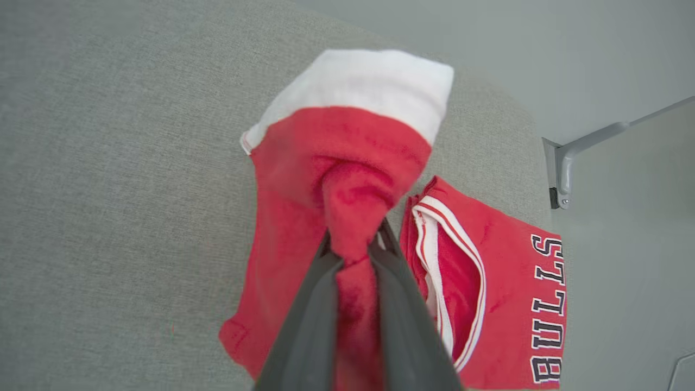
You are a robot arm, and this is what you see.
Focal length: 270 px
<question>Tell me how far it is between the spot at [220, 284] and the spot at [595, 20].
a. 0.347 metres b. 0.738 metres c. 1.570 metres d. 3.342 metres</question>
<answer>b. 0.738 metres</answer>
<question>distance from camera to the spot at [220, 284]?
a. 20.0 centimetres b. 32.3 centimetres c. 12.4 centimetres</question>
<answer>a. 20.0 centimetres</answer>
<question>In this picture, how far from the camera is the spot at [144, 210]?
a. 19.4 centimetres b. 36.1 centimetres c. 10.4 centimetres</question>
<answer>a. 19.4 centimetres</answer>
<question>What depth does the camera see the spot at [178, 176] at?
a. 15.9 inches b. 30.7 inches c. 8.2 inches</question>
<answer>c. 8.2 inches</answer>
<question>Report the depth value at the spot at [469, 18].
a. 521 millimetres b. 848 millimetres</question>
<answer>a. 521 millimetres</answer>
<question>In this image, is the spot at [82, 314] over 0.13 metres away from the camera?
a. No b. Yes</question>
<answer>b. Yes</answer>
